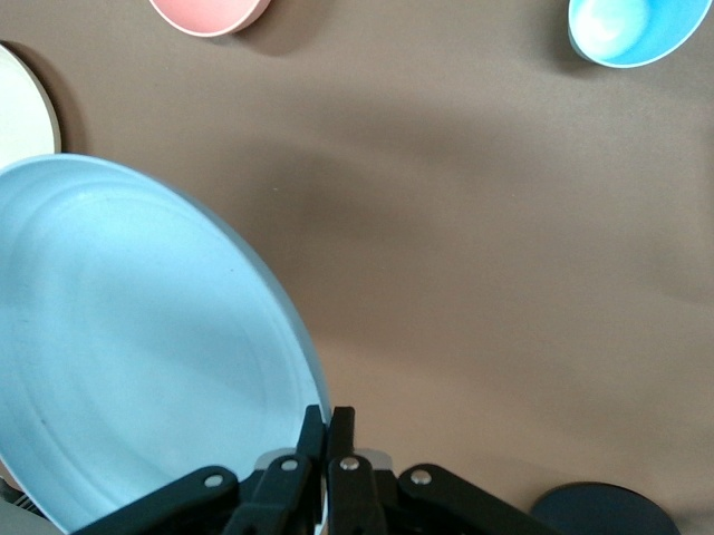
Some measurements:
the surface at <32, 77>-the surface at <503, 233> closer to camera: The surface at <503, 233>
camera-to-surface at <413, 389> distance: 49.9 cm
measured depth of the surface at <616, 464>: 45.8 cm
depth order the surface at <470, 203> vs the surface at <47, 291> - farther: The surface at <470, 203>
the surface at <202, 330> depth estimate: 18.2 cm
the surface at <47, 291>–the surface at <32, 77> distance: 42.7 cm
